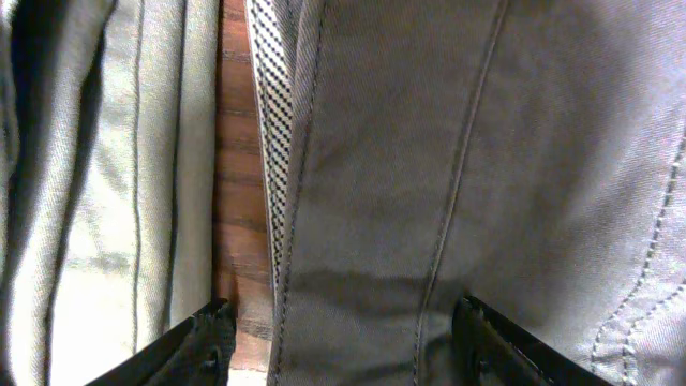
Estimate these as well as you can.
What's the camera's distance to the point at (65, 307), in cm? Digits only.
9
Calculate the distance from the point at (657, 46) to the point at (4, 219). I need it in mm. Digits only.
152
